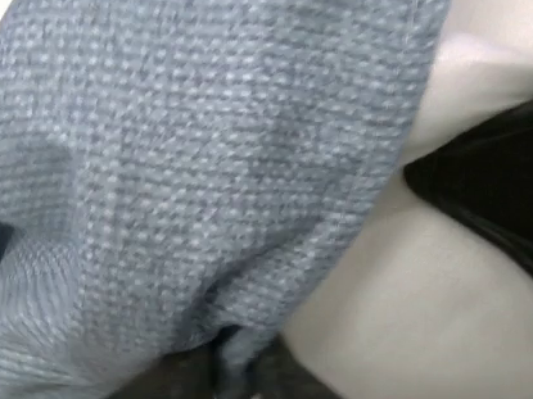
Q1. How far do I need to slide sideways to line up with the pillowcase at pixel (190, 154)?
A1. Just about 7 mm to the left.

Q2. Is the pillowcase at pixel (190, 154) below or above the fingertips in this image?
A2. In the image, the pillowcase at pixel (190, 154) is above the fingertips.

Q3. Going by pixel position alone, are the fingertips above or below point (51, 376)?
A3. The fingertips appear above point (51, 376) in the picture.

